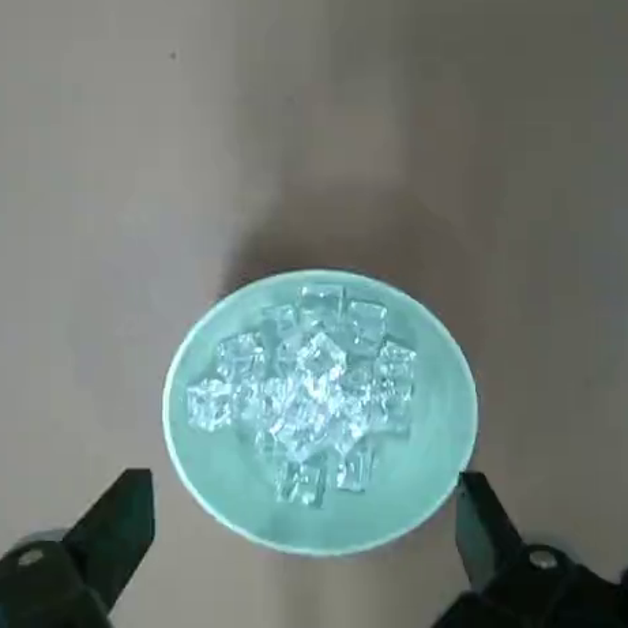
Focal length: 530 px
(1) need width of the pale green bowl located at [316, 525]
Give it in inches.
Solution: Close to 5.4 inches.
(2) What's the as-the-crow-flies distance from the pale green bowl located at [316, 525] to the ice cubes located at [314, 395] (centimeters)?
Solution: Just about 6.6 centimeters.
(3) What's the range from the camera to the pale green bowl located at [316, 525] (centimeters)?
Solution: It's about 26.3 centimeters away.
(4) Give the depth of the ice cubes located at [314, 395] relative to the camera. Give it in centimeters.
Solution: The camera is 25.9 centimeters from the ice cubes located at [314, 395].
